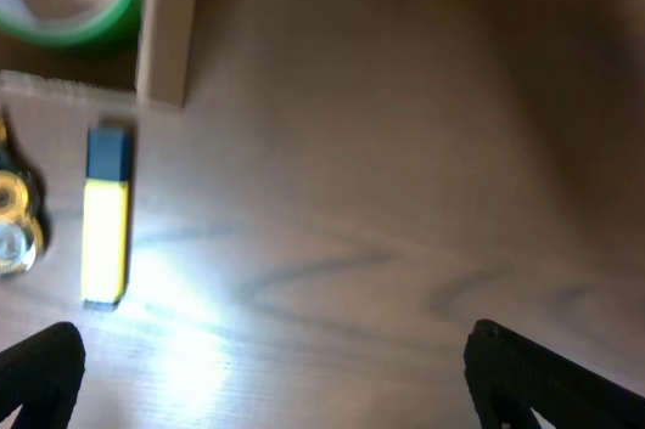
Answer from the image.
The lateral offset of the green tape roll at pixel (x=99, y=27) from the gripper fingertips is 85mm left.
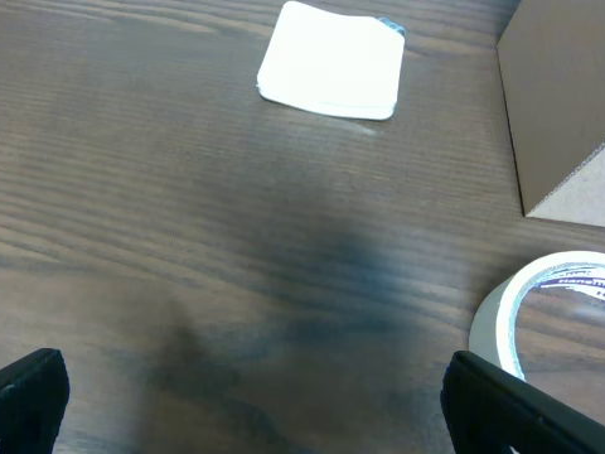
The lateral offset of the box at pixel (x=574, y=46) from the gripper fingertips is 142mm right.
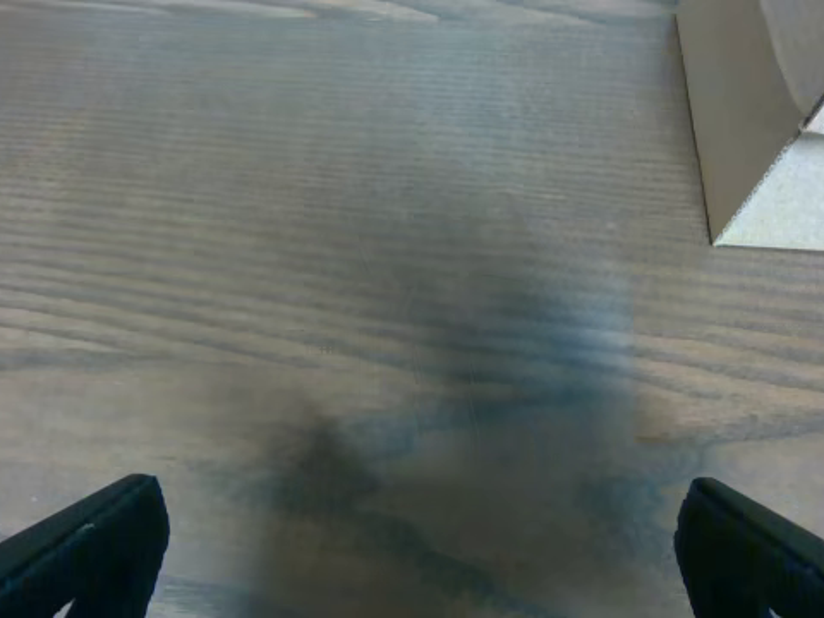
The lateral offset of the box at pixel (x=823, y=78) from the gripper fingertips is 103mm right.
